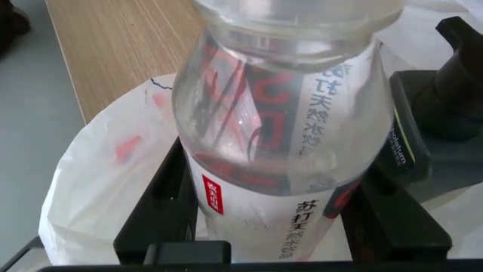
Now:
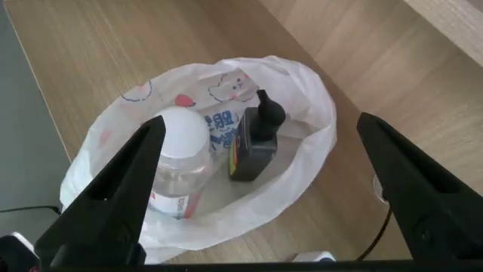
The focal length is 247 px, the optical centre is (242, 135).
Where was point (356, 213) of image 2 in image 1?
out of view
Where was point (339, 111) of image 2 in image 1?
out of view
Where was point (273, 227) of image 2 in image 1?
out of view
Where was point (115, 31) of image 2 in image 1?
[168, 11]
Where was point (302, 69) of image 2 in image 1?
out of view
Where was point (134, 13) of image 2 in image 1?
out of view
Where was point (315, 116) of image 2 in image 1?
out of view
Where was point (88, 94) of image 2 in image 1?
hidden
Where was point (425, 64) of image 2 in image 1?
out of view
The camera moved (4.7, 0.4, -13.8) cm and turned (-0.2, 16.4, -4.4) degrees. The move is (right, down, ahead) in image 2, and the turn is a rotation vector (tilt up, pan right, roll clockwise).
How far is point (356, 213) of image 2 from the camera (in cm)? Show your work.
Match in image 1: out of view, so can't triangulate
Depth by eye ≈ 38.1 cm
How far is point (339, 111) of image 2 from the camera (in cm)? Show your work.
Match in image 1: out of view, so can't triangulate
Depth by eye ≈ 48.1 cm
